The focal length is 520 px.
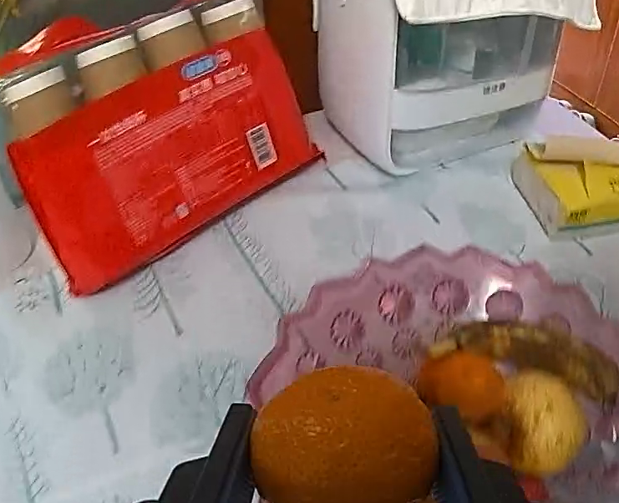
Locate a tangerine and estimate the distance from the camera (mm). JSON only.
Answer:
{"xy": [463, 383], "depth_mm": 295}

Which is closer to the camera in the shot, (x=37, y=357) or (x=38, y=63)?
(x=38, y=63)

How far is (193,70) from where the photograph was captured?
1.420ft

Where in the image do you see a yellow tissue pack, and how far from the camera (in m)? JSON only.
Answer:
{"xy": [585, 187], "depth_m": 0.459}

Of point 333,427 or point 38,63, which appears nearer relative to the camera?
point 333,427

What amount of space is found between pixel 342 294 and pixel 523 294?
0.140 metres

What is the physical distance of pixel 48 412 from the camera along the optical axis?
368 mm

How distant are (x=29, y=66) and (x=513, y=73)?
0.472 metres

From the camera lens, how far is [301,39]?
0.590m

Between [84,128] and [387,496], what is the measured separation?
38.5 cm

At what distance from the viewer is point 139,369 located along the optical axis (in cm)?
39.7

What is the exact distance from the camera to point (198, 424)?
0.362 m

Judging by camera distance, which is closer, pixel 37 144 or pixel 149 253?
pixel 37 144

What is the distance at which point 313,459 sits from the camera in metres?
0.092

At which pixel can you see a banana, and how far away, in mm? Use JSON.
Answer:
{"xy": [539, 352], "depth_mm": 323}

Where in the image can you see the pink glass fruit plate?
(380, 300)

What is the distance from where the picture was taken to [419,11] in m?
0.376

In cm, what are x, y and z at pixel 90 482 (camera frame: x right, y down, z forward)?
(-16.4, 16.7, 32.8)

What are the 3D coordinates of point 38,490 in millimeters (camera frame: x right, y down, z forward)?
(-210, 176, 321)

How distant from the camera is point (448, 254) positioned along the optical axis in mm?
382

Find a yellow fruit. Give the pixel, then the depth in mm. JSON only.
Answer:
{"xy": [546, 421], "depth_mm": 281}

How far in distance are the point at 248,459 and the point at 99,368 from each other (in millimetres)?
344
